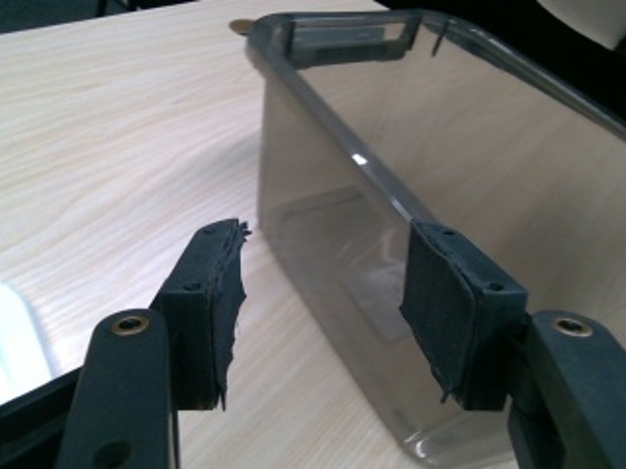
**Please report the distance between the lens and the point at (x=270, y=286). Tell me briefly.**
Looking through the camera, the point at (x=270, y=286) is about 0.265 meters away.

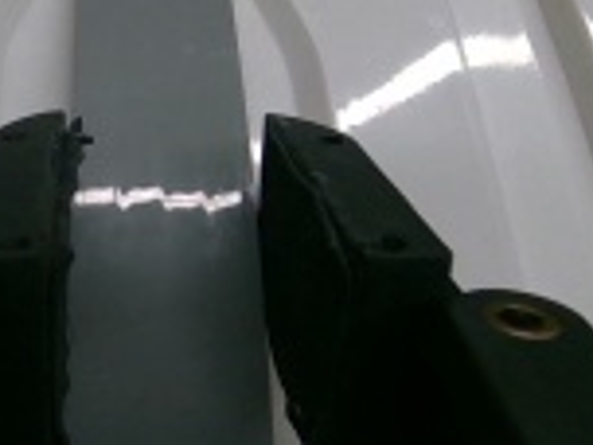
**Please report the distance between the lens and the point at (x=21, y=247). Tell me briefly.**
Looking through the camera, the point at (x=21, y=247) is about 0.075 meters away.

